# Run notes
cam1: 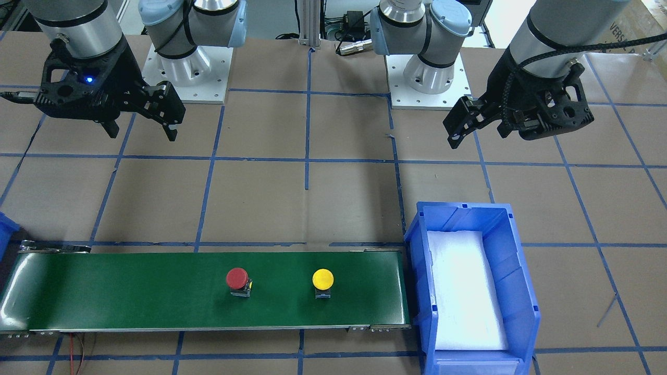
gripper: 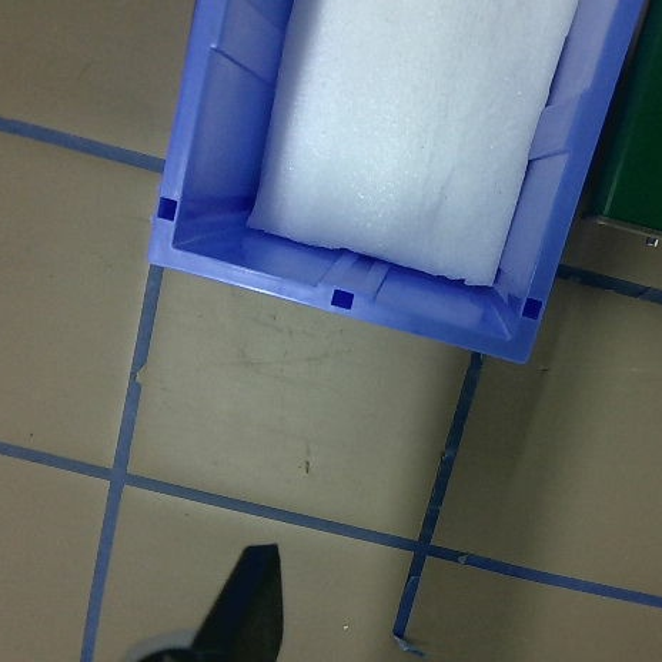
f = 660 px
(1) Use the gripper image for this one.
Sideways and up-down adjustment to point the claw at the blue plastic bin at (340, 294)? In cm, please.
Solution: About 5.6 centimeters left and 5.3 centimeters up.
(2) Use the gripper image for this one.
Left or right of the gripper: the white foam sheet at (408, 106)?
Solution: Hmm, left.
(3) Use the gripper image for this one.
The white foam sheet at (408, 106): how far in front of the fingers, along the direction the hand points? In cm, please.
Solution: Roughly 27.4 centimeters ahead of the tips.
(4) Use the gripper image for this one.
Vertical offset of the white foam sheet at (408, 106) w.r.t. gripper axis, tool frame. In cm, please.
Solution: The white foam sheet at (408, 106) is 16.6 centimeters up.
